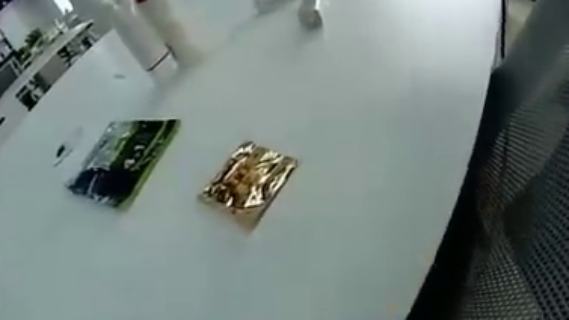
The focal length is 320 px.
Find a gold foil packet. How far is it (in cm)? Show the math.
Pixel: (249, 181)
Opposite edges: (228, 208), (273, 151)
Size in pixels = sqrt((273 - 228)^2 + (208 - 151)^2) = 73 px
Actual size: about 5.7 cm
Depth = focal length * actual size / size in pixels = 320 * 5.7 / 73 = 25.0 cm
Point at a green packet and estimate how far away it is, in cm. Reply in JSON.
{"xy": [126, 160], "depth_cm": 32.6}
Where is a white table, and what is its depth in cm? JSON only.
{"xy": [387, 138], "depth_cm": 22.3}
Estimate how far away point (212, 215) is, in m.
0.238
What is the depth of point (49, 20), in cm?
362.7
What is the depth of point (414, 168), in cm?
20.0
